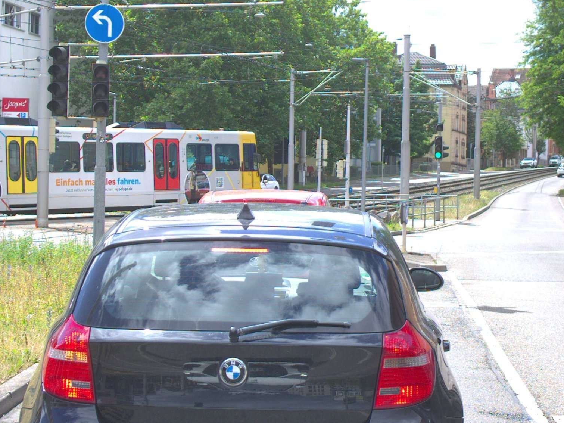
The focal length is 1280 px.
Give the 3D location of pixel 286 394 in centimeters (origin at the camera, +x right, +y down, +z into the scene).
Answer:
(2, 61, 432)

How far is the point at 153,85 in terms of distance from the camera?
3070 inches

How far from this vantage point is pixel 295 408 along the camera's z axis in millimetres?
4390

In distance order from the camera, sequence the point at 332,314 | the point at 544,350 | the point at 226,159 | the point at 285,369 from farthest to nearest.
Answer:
the point at 226,159 → the point at 544,350 → the point at 332,314 → the point at 285,369

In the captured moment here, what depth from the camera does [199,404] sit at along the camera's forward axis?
4330mm

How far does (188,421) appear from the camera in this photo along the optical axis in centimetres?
435

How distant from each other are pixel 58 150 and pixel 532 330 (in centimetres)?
2819

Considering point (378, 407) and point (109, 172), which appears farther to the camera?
point (109, 172)

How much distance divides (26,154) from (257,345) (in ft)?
137

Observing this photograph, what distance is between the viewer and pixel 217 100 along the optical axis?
7129 cm

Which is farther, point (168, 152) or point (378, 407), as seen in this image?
point (168, 152)

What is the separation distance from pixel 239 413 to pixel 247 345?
23 cm

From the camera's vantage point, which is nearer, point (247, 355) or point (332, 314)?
point (247, 355)

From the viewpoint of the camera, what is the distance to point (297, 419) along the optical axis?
4.40 meters

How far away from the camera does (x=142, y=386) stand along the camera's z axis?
4417 millimetres

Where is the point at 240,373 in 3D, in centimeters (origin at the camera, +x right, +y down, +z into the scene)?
(-14, 55, 439)

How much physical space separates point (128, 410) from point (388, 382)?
2.96ft

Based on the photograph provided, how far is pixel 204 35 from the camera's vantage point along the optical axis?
72110mm

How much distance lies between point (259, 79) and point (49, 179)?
113 ft

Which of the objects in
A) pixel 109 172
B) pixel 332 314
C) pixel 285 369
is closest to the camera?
pixel 285 369

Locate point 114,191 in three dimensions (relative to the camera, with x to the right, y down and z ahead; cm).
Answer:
(-637, -75, 4848)

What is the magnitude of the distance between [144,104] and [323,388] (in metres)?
72.6

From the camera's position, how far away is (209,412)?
434 cm
